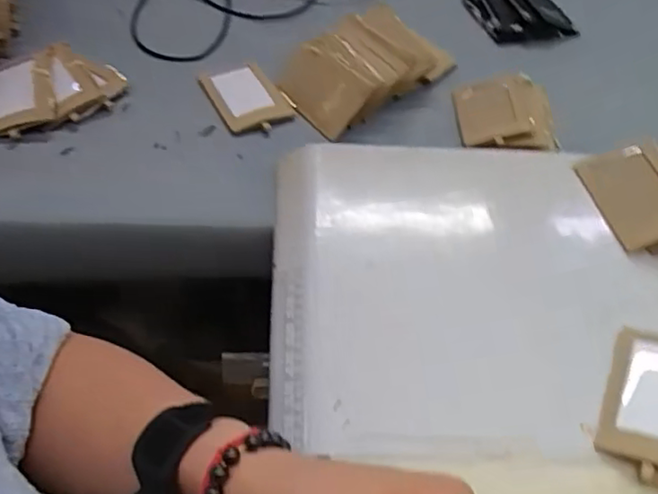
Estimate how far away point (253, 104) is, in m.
0.676
